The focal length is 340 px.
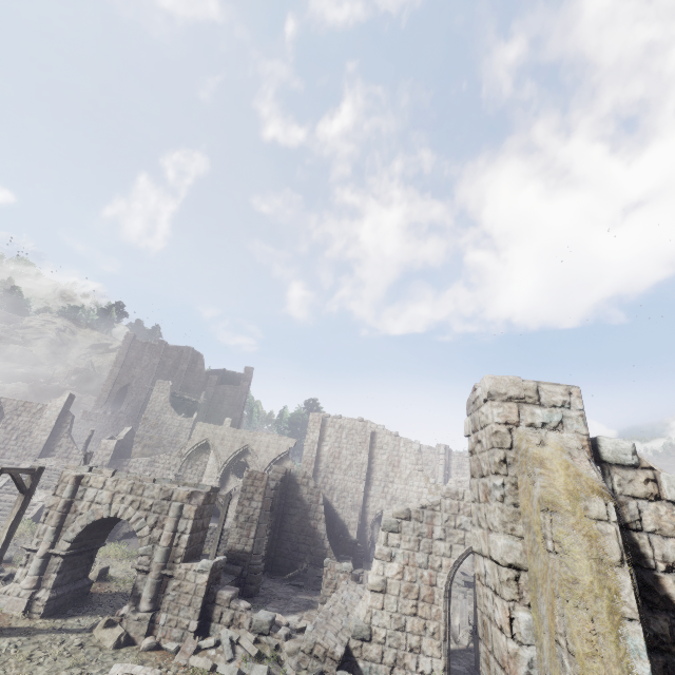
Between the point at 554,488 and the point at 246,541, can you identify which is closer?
the point at 554,488

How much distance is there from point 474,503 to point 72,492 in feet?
51.7

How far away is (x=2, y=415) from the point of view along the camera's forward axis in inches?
1204

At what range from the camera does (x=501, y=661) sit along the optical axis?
161 inches

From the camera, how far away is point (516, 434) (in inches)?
191

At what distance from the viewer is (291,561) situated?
2105cm

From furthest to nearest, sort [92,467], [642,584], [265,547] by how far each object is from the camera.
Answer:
[265,547], [92,467], [642,584]

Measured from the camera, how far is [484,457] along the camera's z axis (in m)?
5.25

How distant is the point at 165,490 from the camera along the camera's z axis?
45.4ft

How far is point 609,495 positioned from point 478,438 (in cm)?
202

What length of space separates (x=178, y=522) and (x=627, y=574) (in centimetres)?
1441

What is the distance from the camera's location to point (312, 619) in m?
14.5

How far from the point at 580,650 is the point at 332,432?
31.5 meters

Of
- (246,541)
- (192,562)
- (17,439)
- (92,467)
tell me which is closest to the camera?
(192,562)

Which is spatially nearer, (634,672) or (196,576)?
(634,672)

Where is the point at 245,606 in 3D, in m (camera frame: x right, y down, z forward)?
(-3.33, 9.73, 12.19)

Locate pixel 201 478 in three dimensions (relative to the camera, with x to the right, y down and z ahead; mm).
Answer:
(-13026, 13533, 32438)

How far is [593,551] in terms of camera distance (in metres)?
3.43

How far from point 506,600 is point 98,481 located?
1575 cm

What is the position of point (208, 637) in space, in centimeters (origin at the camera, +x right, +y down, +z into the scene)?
(-449, 1043, 1173)

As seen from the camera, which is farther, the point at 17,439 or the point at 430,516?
the point at 17,439

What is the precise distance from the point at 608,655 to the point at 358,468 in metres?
30.3

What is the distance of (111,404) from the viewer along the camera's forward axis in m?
50.2
